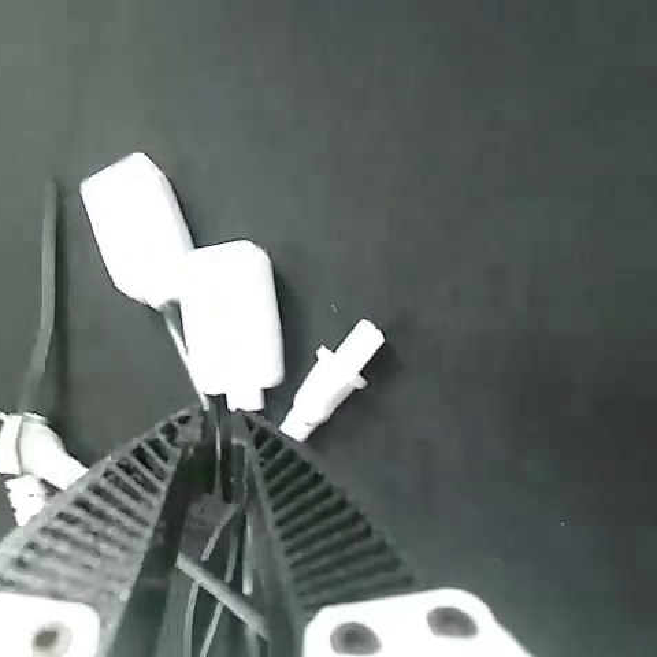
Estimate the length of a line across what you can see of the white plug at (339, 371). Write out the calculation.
Real span ≈ 4.6 cm
Edges: (307, 437), (366, 319)
Span in pixels = √((366 − 307)² + (437 − 319)²) = 132 px
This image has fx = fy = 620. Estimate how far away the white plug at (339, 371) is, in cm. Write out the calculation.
Distance = focal length × real span / span in pixels = 620 × 4.6 / 132 = 21.6 cm
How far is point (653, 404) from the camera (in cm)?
19.1
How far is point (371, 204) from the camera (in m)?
0.227
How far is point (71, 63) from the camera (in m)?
0.279
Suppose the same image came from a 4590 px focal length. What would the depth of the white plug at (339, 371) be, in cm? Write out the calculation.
Distance = focal length × real span / span in pixels = 4590 × 4.6 / 132 = 160.0 cm
